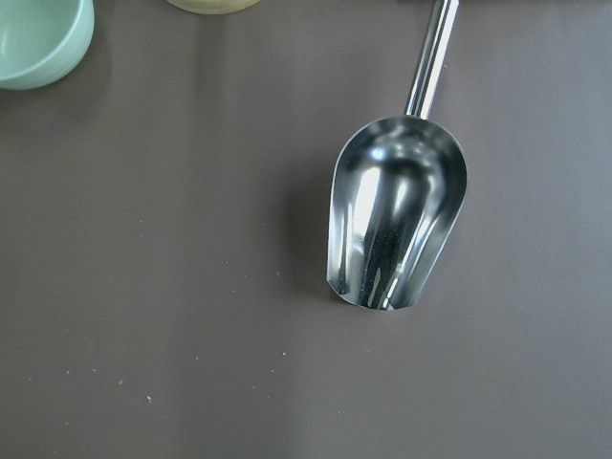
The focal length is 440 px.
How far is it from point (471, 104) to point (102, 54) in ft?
1.083

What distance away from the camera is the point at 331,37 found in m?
0.389

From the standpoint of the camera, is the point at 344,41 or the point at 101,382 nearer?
the point at 101,382

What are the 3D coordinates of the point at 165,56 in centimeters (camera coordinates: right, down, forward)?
(-12.7, -15.4, 39.7)

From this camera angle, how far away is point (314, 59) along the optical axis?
1.270ft

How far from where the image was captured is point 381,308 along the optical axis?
33.8 centimetres

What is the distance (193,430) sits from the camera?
34.6 centimetres

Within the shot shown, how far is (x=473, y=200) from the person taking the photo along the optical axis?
359 mm

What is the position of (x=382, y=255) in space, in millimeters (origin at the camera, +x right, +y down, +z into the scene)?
(57, 21, 338)

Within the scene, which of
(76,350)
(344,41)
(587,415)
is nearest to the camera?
(587,415)

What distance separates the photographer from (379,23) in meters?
0.388

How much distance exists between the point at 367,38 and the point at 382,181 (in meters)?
0.137

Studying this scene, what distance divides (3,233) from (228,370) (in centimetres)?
22.9

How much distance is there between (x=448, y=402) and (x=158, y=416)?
226 millimetres

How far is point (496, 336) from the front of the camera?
0.342 metres

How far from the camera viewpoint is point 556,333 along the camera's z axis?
0.340 m

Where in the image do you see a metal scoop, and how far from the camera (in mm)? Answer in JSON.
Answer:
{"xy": [397, 225], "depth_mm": 338}
